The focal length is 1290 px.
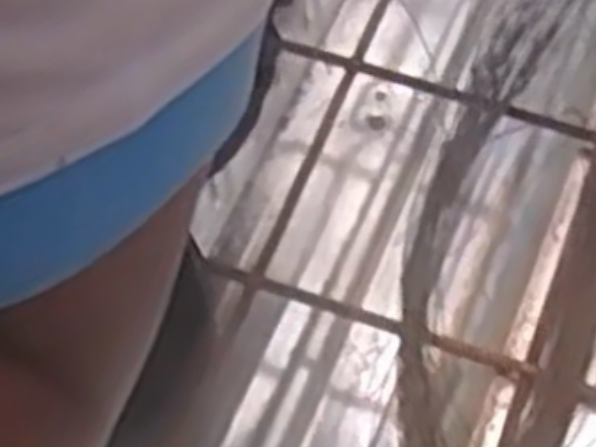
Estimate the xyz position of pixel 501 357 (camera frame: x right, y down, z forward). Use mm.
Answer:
(105, 69, 664)

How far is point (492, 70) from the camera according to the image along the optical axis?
0.759 meters

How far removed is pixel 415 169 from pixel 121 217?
587 mm

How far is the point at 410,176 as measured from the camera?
791 millimetres

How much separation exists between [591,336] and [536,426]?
5.6 centimetres

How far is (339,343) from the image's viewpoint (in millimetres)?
727

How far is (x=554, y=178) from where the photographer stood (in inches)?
29.61

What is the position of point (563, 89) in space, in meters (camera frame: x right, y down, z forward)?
(0.165, -0.083, 0.790)

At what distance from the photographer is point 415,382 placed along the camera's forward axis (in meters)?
0.640

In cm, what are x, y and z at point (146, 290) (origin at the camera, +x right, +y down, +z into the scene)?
(-2.7, 1.2, 24.0)

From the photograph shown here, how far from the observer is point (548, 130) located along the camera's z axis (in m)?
0.769

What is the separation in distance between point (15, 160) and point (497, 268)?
23.26 inches

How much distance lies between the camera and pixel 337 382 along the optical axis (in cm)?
73.0

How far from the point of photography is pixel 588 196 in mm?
706

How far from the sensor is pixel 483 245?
768 millimetres
